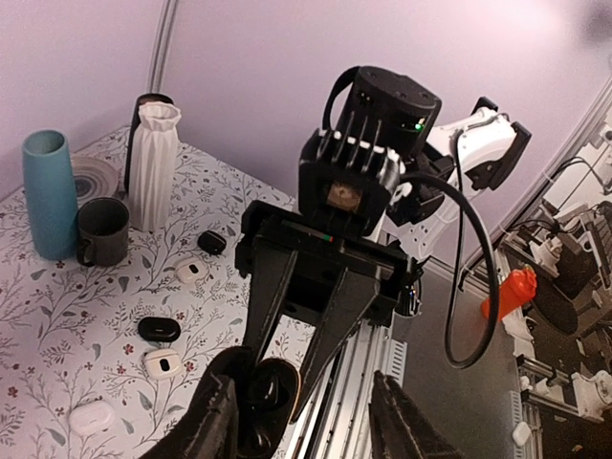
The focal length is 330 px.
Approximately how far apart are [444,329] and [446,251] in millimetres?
249

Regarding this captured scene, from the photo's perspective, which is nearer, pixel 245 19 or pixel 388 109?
pixel 388 109

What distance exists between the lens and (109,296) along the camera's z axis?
0.461 metres

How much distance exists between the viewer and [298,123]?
77.3 cm

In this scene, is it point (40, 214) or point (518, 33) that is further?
point (518, 33)

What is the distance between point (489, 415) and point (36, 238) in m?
0.937

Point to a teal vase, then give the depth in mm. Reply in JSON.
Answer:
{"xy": [49, 194], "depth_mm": 371}

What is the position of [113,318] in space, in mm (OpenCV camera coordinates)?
(-296, 147, 438)

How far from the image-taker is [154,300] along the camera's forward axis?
49.3 cm

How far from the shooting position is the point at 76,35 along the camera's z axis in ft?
1.550

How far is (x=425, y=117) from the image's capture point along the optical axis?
7.41 inches

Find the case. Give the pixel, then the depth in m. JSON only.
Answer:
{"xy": [260, 387], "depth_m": 0.121}

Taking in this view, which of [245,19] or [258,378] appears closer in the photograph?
[258,378]

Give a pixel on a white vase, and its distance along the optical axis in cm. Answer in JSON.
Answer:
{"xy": [154, 165], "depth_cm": 48.8}

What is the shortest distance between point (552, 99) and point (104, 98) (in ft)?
3.432

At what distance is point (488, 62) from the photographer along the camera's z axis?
0.557 meters

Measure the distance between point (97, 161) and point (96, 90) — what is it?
0.172m

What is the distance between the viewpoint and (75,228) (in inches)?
17.62

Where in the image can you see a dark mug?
(103,231)

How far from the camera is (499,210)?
726mm

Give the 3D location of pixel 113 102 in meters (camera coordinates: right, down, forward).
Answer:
(-0.487, -0.314, 0.703)
